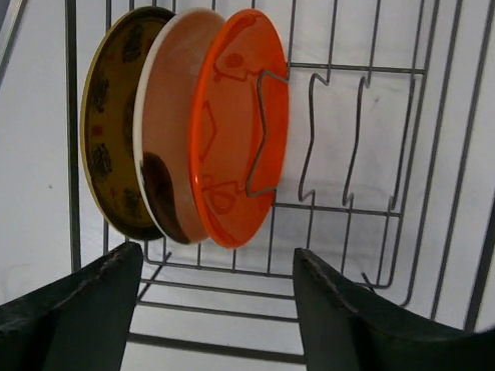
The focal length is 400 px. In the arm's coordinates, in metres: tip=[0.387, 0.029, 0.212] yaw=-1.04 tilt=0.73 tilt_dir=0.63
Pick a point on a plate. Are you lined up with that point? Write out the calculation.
Plate: at (226, 136)
Where the gripper would land if it went straight down: (236, 210)
Offset right in the picture: about -0.004 m
Offset up in the picture: about 0.046 m
Picture right, in the arm's axes = (cos(yaw), sin(yaw)) = (cos(-1.04), sin(-1.04)) = (0.506, -0.862)
Picture up, in the arm's axes = (-sin(yaw), cos(yaw)) = (0.862, 0.506)
Move = offset right * picture right + offset up * picture up = -0.004 * (0.506, -0.862) + 0.046 * (0.862, 0.506) = (0.038, 0.027) m
Goal = tip + move = (0.387, 0.029) + (0.038, 0.027) = (0.425, 0.056) m
Length of the move = sqrt(0.038^2 + 0.027^2) = 0.047 m
Lined up (within 0.02 m)? 0.047 >= 0.02, so no
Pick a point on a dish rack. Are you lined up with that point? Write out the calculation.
Dish rack: at (365, 224)
Where the gripper would land if it went straight down: (236, 210)
Offset right in the picture: about 0.105 m
Offset up in the picture: about -0.025 m
Picture right, in the arm's axes = (cos(yaw), sin(yaw)) = (cos(-1.04), sin(-1.04)) = (0.506, -0.862)
Picture up, in the arm's axes = (-sin(yaw), cos(yaw)) = (0.862, 0.506)
Move = offset right * picture right + offset up * picture up = 0.105 * (0.506, -0.862) + (-0.025) * (0.862, 0.506) = (0.032, -0.103) m
Goal = tip + move = (0.387, 0.029) + (0.032, -0.103) = (0.419, -0.074) m
Length of the move = sqrt(0.032^2 + (-0.103)^2) = 0.108 m
Lined up (within 0.02 m)? 0.108 >= 0.02, so no
